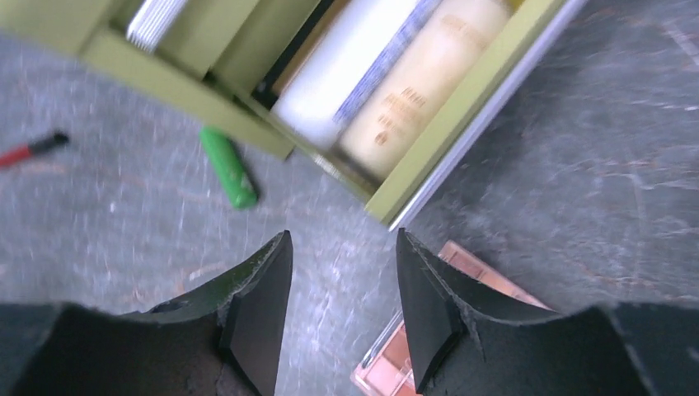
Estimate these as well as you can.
Question: Measured horizontally, which is nearer the left border of the photo: the white plastic bottle at (464,25) or the green tube at (217,144)?
Answer: The green tube

Question: Seen from the wrist camera, if the arm fetches the green tube at (217,144) and brings it back to the gripper's starting point, is the trip out a move to the left?
Answer: Yes

Question: When rendering a z-buffer whose values increase with distance from the camera, which has the larger value, the green tube at (217,144) or the white plastic bottle at (464,25)?
Answer: The green tube

Question: Subtracting the camera distance of the green tube at (217,144) from that of the white plastic bottle at (464,25), is the result positive or negative?
Answer: Negative

